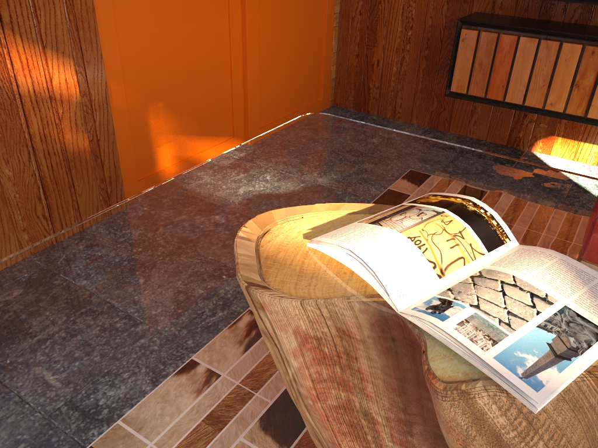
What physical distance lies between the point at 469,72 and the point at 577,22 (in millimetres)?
559

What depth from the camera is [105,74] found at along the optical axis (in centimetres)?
198

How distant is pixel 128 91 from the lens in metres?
2.11

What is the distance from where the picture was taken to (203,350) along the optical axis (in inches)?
25.8

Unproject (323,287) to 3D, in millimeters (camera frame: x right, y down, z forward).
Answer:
(36, 95, 774)

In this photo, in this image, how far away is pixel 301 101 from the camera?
319cm

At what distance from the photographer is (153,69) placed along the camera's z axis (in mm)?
2180

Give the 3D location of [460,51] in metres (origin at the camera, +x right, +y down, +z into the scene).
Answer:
(0.81, -0.87, 2.61)

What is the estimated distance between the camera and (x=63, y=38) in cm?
175

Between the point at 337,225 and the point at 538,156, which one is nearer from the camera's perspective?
the point at 337,225

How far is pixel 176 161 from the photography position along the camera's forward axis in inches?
97.1

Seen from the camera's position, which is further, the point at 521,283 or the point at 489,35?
the point at 489,35

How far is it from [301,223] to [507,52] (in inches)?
79.7

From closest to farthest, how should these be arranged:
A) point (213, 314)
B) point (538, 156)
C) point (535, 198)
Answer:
point (213, 314) < point (535, 198) < point (538, 156)

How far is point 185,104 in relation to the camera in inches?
94.6

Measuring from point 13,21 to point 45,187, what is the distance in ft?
1.84

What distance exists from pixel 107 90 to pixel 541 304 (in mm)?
1744

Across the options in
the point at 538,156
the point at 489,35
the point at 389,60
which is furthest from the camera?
the point at 389,60

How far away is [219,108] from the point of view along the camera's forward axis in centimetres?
261

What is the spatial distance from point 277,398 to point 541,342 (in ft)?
1.12

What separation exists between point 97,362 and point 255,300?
22 cm

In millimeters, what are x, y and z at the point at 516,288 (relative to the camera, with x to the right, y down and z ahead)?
(314, 93, 746)

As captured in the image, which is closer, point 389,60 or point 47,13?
point 47,13
